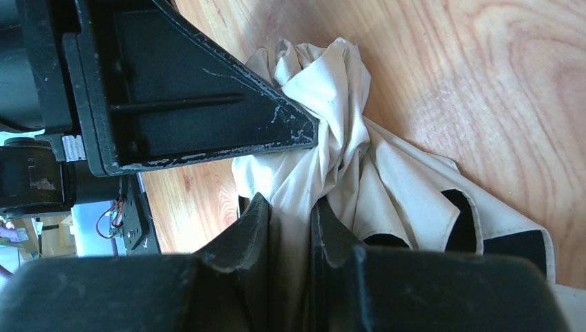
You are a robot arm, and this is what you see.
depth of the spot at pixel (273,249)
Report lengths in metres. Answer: 0.111 m.
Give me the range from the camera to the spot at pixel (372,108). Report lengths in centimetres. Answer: 13.3 cm.
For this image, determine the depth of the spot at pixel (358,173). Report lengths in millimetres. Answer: 135 mm.
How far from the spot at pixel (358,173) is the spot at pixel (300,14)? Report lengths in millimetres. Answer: 92 mm.
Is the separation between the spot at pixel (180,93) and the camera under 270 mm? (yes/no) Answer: Yes.
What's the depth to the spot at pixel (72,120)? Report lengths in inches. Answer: 3.8 in.
